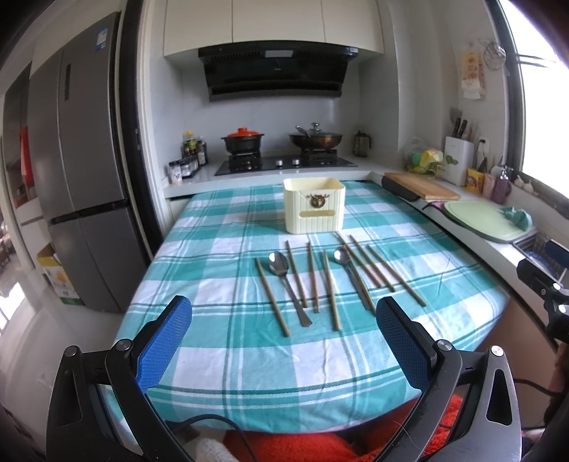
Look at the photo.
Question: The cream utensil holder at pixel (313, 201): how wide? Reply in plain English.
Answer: The cream utensil holder at pixel (313, 201): about 16.0 centimeters.

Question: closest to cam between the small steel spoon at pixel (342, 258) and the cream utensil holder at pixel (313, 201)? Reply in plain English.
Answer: the small steel spoon

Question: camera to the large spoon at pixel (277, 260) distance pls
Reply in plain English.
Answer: The camera is 47.0 centimeters from the large spoon at pixel (277, 260).

